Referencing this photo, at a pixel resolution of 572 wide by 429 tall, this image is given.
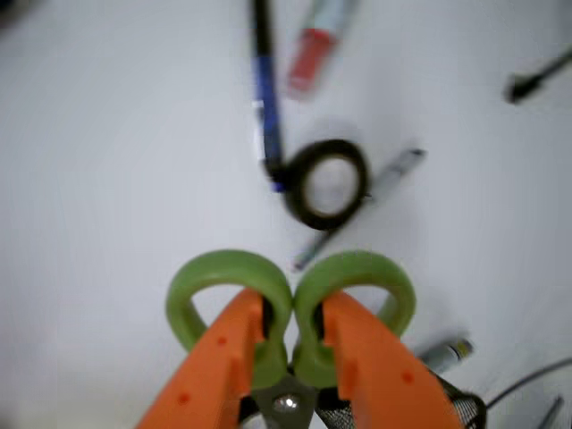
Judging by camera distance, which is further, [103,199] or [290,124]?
[290,124]

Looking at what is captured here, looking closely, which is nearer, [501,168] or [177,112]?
[177,112]

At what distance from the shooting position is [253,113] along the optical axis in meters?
0.18

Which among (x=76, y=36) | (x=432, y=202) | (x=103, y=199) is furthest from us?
(x=432, y=202)

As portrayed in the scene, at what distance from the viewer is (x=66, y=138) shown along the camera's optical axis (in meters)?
0.15

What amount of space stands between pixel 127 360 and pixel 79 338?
1.23 inches

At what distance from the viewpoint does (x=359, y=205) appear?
22.3cm

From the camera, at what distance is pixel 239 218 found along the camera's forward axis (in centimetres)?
19.9

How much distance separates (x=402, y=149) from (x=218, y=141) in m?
0.15

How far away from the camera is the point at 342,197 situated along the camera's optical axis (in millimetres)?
215

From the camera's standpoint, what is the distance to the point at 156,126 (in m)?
0.16

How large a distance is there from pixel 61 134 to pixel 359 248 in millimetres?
209

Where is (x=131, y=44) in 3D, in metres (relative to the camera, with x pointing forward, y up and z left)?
(0.148, 0.086, 0.080)

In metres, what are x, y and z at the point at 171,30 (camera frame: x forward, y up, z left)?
(0.154, 0.096, 0.063)

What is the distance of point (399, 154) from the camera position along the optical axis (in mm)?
248

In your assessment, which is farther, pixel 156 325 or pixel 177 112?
pixel 156 325

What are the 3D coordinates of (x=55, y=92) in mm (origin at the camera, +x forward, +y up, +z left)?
(140, 59, 111)

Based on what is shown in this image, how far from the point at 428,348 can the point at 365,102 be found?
268 millimetres

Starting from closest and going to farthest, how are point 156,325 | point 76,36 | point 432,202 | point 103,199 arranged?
point 76,36, point 103,199, point 156,325, point 432,202

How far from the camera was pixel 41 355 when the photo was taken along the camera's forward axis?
164 mm

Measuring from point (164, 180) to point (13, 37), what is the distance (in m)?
0.09

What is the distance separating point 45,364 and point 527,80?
42.3cm

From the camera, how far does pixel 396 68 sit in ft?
0.73
